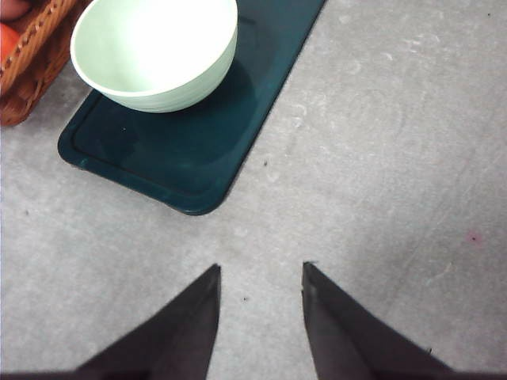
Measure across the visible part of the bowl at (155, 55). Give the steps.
Real size: about 12.4 cm
Edges: (71, 56), (233, 56)
Size in the image = 233 - 71 = 162 px
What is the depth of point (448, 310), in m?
0.234
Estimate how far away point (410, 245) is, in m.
0.253
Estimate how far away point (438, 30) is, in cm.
31.7
